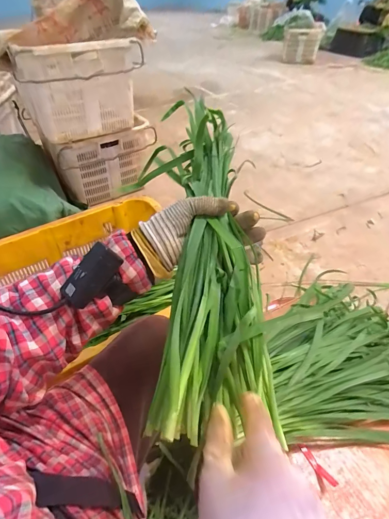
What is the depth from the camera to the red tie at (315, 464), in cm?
49.4
